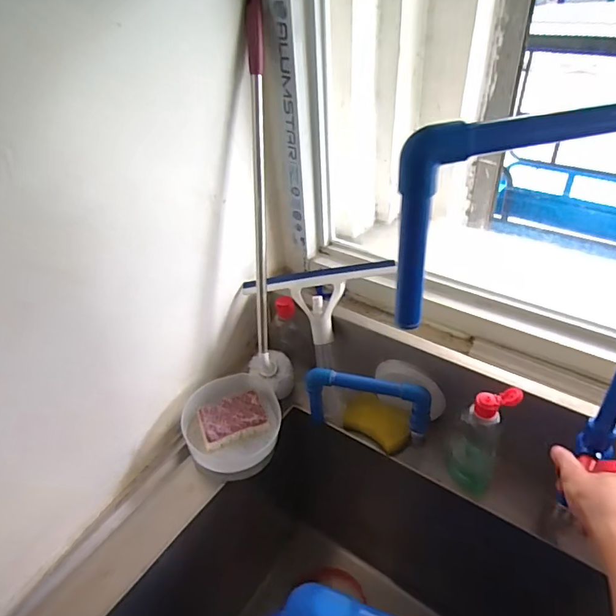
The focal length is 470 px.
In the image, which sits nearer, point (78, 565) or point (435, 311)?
point (78, 565)

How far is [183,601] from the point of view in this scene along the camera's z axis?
83.4cm

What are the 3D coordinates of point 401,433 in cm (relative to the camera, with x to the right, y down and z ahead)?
(13.9, 18.6, 70.2)

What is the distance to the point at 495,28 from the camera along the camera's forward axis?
846 mm

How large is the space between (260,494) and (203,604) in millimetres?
203

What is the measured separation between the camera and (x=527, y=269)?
975mm

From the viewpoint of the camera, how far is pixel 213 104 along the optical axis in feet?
1.99

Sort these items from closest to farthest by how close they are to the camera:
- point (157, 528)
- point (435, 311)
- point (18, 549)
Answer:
point (18, 549) < point (157, 528) < point (435, 311)

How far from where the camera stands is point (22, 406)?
0.51 m

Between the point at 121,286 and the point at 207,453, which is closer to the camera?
the point at 121,286

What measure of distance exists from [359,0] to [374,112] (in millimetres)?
185

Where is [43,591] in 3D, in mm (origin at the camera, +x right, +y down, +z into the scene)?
(-319, 341, 576)

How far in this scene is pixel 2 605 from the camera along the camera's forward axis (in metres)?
0.54

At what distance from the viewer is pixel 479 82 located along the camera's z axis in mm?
887

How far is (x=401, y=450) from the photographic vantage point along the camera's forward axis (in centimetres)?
71.5

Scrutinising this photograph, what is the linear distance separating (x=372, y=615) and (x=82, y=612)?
33.7cm

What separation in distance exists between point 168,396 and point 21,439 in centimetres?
20.5

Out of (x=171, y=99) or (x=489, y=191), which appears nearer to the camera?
(x=171, y=99)

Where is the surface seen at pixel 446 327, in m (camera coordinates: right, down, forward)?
(0.211, 0.030, 0.717)

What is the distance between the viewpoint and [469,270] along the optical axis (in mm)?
988

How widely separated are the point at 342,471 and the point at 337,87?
735mm

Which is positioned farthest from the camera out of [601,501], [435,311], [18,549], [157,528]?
[435,311]

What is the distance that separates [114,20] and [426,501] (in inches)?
37.08
